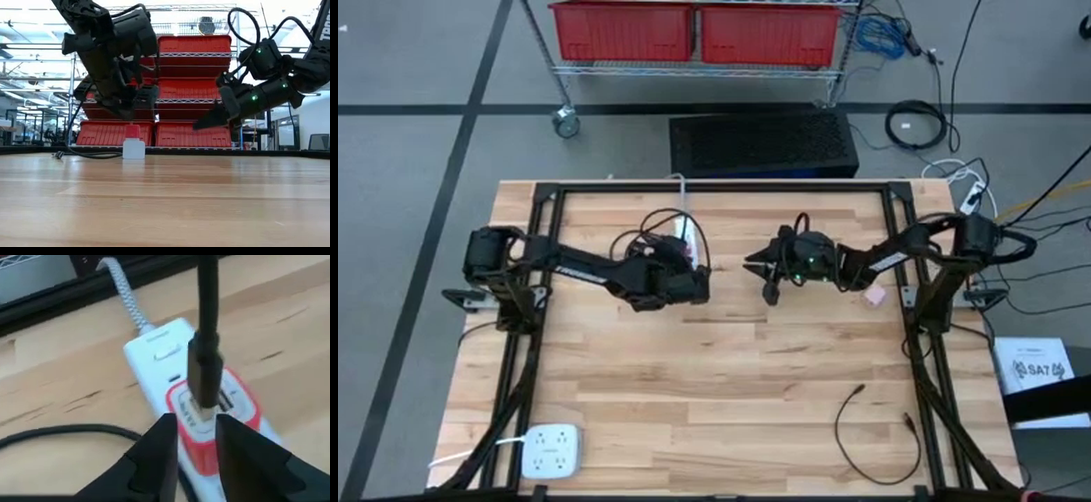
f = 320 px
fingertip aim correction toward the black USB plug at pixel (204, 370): 0.3 cm right, 1.9 cm up
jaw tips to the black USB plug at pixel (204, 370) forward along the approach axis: 0.7 cm
